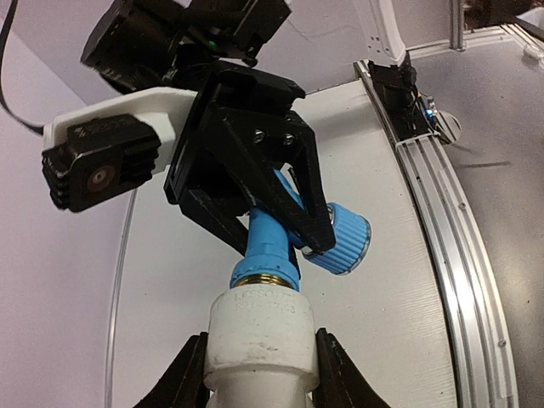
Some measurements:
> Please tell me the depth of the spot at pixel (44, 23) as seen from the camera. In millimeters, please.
488 millimeters
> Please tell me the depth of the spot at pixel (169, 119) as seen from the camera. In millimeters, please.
144 millimeters
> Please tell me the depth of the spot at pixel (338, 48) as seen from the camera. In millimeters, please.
642 millimeters
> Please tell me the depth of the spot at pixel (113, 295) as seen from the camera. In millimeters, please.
657 millimeters
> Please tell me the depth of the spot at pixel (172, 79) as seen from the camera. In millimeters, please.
189 millimeters
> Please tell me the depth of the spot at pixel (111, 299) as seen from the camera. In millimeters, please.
675 millimeters
